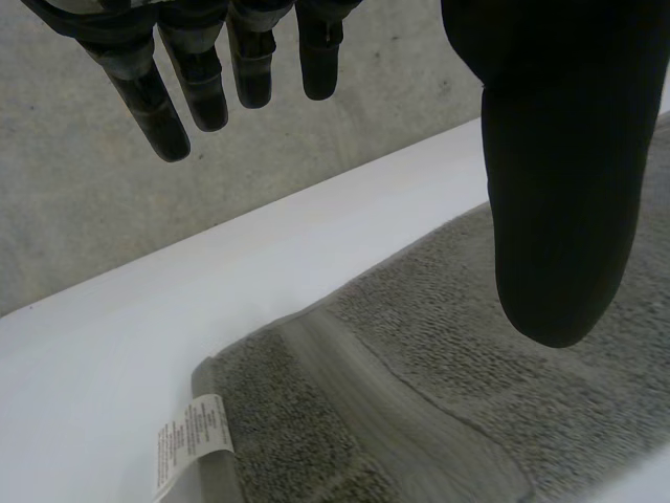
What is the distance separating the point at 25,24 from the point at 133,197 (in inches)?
8.69

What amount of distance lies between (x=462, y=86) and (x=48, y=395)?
721 mm

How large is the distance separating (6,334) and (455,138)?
0.668m

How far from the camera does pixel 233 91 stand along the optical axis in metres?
0.569

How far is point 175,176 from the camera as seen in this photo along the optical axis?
0.575 m

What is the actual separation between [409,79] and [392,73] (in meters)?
0.035

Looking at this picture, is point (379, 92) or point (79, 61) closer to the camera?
point (79, 61)

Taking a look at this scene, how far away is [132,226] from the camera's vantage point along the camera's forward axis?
57.2cm

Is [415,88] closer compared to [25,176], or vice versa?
[25,176]

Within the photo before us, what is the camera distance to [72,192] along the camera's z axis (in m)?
0.532

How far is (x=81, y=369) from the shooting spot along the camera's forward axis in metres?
0.356

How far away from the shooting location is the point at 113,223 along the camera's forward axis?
562 mm

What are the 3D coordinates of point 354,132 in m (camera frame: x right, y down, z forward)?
(0.030, -0.197, 0.662)

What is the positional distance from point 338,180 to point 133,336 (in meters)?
0.375

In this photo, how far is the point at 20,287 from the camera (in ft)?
1.771

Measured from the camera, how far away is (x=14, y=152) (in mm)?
496

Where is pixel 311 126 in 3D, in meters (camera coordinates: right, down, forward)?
(-0.038, -0.198, 0.631)

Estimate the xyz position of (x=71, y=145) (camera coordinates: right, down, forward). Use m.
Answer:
(-0.335, -0.139, 0.516)

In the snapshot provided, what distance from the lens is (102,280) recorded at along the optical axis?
0.547 meters

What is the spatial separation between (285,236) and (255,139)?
19.4cm
